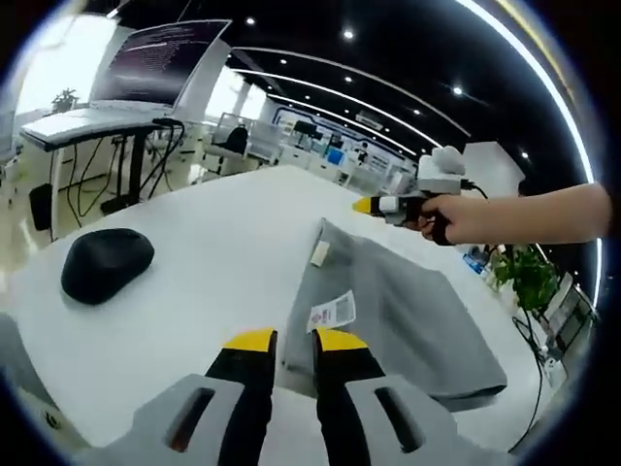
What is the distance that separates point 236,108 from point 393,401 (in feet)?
20.660

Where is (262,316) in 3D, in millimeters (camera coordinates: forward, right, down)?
(167, -35, 71)

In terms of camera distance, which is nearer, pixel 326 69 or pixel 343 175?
pixel 343 175

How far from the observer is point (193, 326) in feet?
0.421

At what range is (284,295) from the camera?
0.668 feet

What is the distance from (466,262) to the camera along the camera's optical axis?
0.834 metres

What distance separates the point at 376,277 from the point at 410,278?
0.109 m

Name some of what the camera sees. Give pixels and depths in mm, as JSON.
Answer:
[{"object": "folded grey towel", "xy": [388, 311], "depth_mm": 240}]

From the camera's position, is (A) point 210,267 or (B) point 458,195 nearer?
(A) point 210,267

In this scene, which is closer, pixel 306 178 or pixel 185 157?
pixel 306 178

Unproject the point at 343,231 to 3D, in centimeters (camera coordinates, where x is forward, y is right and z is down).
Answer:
(43.5, 8.8, -0.9)

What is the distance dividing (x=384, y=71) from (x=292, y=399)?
13.755 ft

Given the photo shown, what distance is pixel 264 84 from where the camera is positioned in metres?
4.950

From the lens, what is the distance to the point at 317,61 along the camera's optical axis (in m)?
3.253

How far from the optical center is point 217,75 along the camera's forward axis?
3.004 meters

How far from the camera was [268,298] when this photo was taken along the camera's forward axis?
0.626 ft

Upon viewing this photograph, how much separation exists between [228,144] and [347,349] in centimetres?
274.3

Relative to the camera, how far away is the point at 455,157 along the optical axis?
21.4 cm
